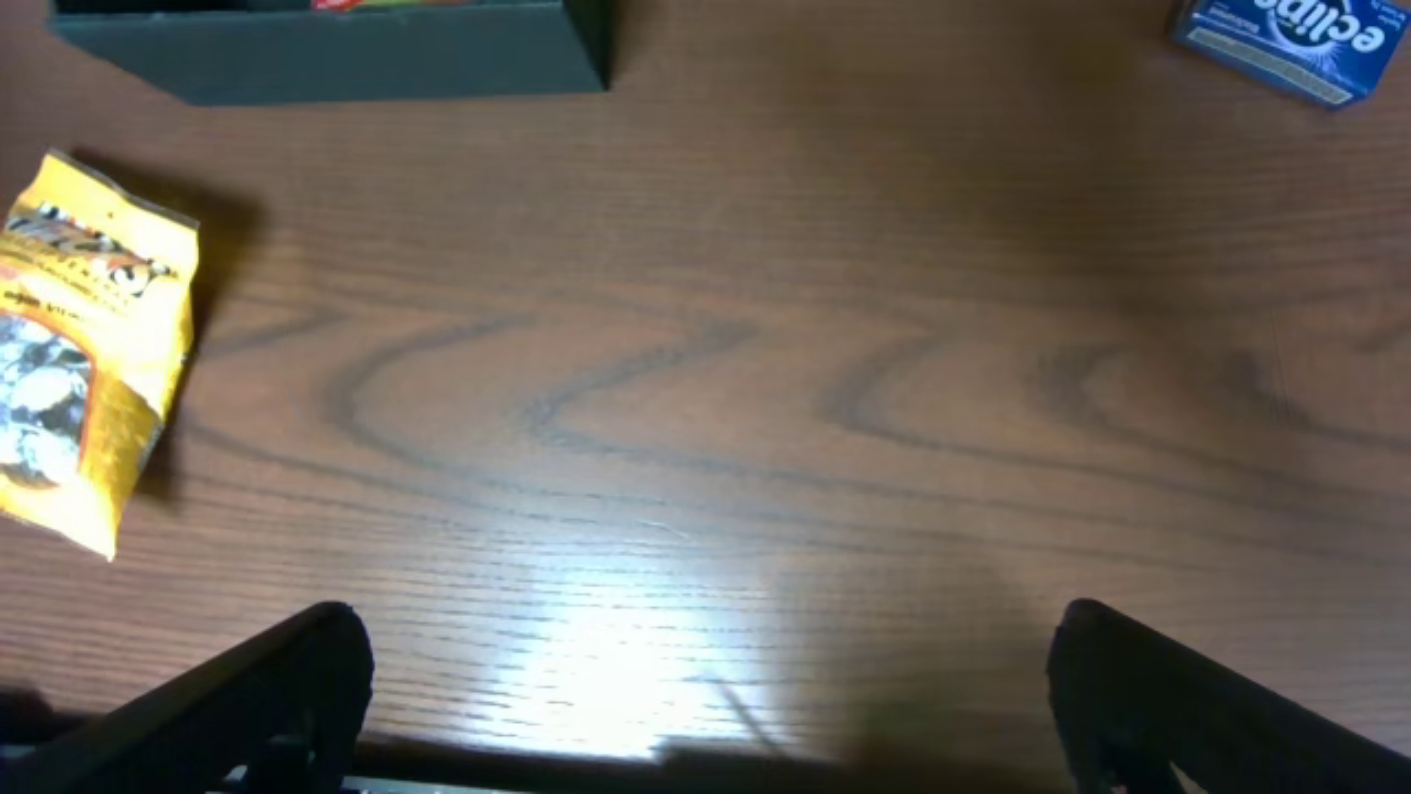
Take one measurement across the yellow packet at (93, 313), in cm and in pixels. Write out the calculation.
Actual size ~ 16.1 cm
Edges: (75, 538), (105, 178)
Size in pixels = sqrt((105 - 75)**2 + (538 - 178)**2) = 361 px
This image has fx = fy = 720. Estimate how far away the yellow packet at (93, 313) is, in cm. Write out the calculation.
Distance from the camera = focal length * actual size / size in pixels = 720 * 16.1 / 361 = 32.1 cm
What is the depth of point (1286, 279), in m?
0.305
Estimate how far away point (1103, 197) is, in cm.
31.1
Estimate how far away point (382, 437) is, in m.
0.335
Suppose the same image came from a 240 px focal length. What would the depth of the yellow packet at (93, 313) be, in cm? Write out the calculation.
Distance from the camera = focal length * actual size / size in pixels = 240 * 16.1 / 361 = 10.7 cm
